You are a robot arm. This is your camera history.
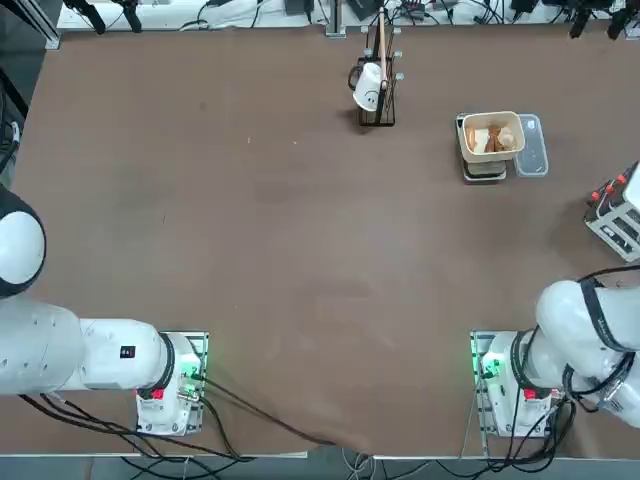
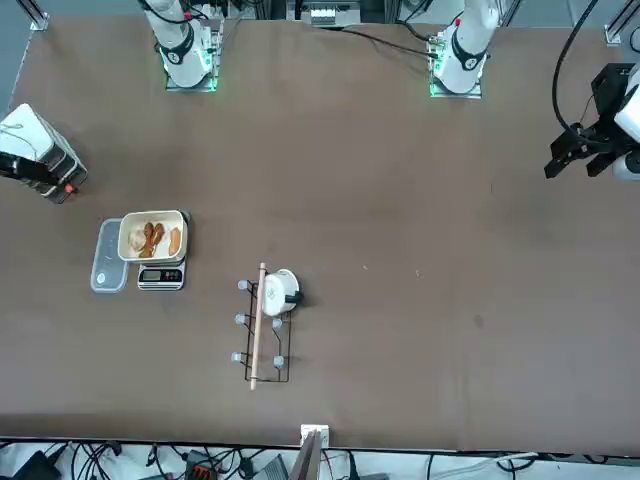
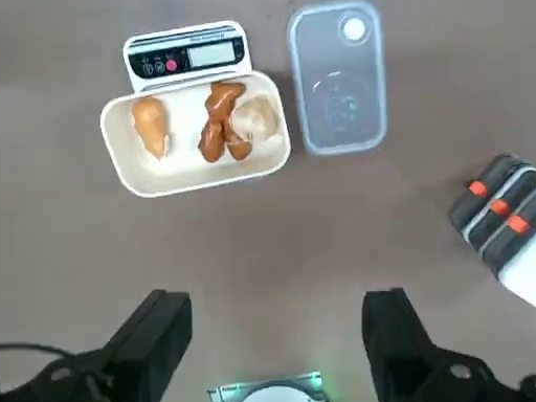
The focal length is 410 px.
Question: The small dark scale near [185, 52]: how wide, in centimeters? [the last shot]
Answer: 6.2

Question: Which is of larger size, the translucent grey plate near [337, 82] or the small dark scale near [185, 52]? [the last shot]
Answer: translucent grey plate

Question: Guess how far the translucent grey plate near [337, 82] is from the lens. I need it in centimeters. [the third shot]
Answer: 52.6

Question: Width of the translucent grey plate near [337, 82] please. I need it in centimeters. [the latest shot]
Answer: 11.7

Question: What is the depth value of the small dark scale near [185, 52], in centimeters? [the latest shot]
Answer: 48.7

